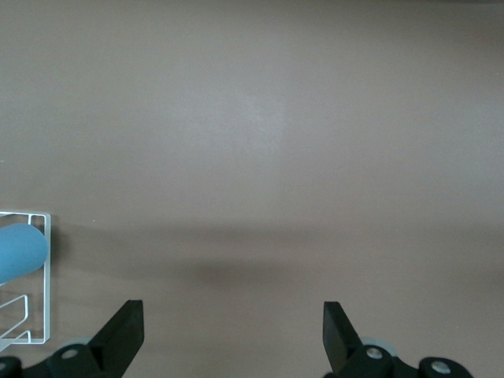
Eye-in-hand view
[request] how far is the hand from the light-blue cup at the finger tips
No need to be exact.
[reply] 0.41 m.
